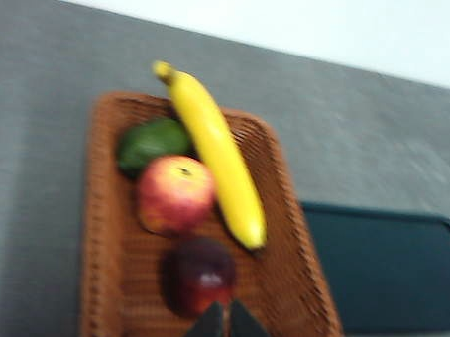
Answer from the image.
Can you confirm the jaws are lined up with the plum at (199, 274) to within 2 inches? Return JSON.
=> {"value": false}
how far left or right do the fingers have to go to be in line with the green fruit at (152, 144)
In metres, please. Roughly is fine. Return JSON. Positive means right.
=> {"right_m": -0.07}
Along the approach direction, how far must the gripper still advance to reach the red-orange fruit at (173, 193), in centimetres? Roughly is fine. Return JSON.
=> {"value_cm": 25}
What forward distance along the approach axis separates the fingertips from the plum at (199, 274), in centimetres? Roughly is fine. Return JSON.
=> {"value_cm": 20}
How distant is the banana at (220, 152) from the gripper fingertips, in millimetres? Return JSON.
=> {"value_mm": 326}
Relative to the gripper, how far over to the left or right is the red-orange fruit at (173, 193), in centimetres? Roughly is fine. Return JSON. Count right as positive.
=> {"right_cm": -5}
